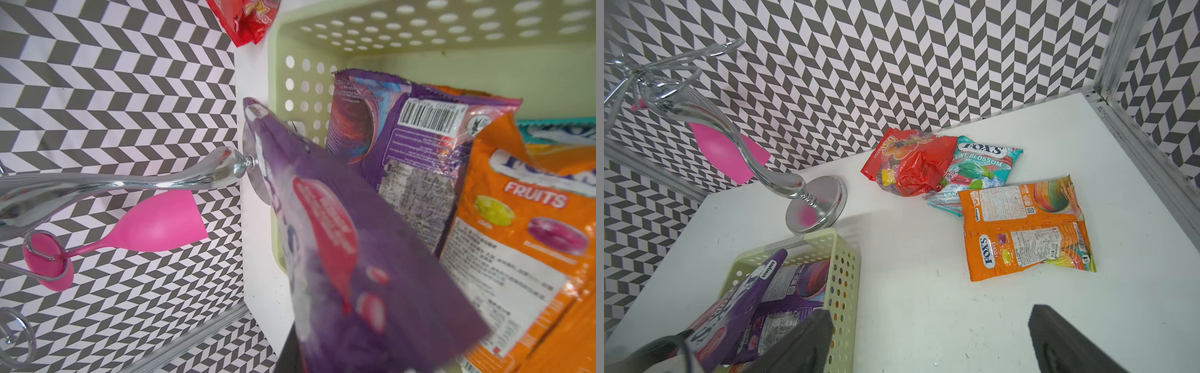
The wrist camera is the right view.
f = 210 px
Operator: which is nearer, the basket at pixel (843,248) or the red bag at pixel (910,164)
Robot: The basket
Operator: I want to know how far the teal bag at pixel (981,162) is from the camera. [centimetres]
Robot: 38.5 cm
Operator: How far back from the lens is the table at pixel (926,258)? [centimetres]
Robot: 34.1 cm
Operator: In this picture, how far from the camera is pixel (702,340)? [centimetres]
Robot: 22.1 cm
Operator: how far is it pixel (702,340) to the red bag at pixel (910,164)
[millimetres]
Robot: 338 mm
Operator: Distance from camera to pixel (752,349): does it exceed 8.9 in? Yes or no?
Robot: Yes
